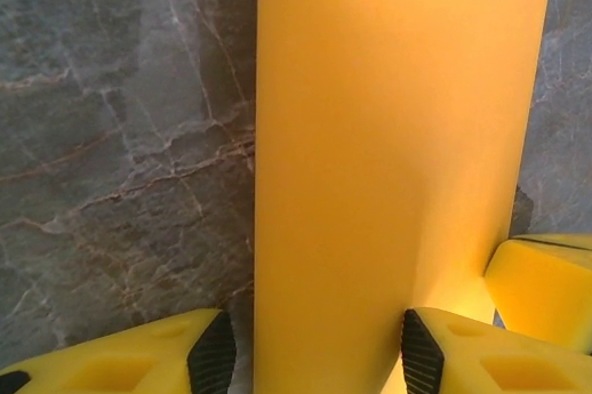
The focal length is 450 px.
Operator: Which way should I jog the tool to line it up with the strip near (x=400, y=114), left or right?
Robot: right
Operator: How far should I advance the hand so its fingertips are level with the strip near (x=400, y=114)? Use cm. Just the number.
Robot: 1.6
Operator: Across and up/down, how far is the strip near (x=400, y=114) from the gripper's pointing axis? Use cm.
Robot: right: 1.7, up: 4.1
